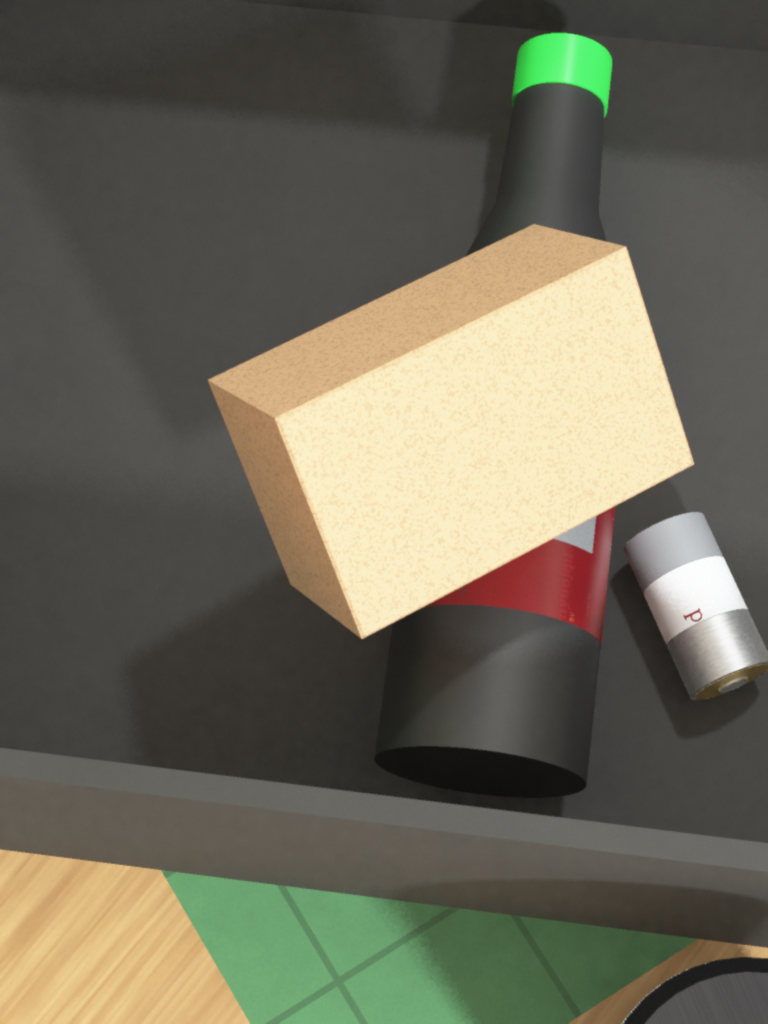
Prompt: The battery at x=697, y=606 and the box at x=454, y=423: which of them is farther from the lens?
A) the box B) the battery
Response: B

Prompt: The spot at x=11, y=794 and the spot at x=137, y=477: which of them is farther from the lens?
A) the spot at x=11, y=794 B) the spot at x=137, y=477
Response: B

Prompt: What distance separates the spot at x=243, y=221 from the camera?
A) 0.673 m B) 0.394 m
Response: A

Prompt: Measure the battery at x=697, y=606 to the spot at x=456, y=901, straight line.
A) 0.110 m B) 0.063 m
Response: A

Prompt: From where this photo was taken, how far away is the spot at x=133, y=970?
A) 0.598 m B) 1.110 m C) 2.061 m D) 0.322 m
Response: A

